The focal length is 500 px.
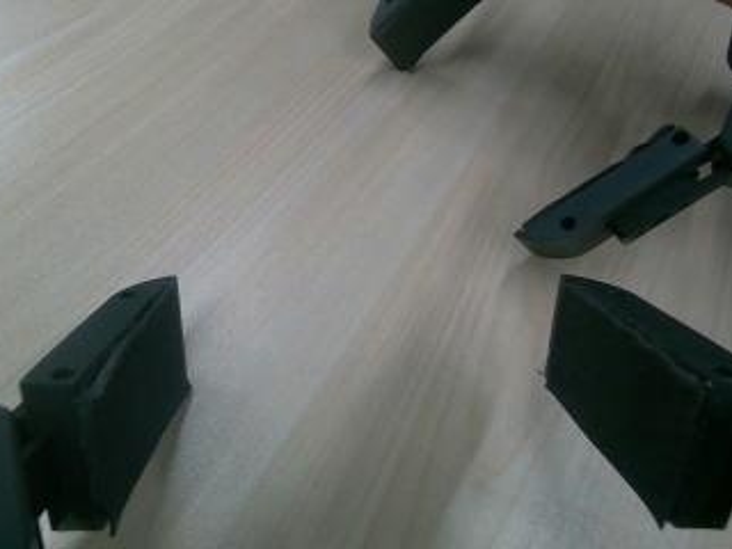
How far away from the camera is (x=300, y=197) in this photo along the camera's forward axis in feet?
0.433

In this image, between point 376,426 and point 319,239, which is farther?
point 319,239

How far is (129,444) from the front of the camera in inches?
2.71

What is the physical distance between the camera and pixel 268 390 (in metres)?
0.104

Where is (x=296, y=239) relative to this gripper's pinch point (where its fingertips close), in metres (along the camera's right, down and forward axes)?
(-0.016, -0.017, 0.011)

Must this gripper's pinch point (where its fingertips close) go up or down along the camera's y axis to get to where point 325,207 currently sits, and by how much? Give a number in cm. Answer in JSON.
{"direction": "up", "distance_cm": 2.6}

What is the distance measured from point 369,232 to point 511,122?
74mm

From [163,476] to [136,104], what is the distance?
0.326 ft

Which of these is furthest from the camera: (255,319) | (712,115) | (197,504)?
(712,115)

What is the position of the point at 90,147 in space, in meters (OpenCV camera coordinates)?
(-0.071, -0.033, 0.122)

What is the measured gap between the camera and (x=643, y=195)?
0.115m

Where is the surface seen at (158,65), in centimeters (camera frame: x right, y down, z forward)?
(-6.2, -6.3, 14.3)

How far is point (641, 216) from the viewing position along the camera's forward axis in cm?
11.8

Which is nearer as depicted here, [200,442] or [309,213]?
[200,442]

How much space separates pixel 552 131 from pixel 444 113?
3.9cm

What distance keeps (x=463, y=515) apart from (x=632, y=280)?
87 mm

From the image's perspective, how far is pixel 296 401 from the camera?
10.4cm

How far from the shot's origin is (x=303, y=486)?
0.317 ft

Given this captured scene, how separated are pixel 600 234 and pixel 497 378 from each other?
0.136 feet

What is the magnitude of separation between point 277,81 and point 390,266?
7.1cm

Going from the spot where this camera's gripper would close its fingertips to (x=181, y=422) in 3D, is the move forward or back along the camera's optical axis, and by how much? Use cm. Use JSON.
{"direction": "back", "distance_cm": 1.8}

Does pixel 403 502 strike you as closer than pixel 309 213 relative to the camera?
Yes

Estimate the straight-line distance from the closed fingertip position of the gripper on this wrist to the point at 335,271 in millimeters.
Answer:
14

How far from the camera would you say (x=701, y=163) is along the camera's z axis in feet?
0.379

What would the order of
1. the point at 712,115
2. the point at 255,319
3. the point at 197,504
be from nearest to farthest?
the point at 197,504 → the point at 255,319 → the point at 712,115

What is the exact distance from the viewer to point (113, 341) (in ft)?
0.226

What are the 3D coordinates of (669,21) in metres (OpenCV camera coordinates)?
(0.137, -0.115, 0.239)
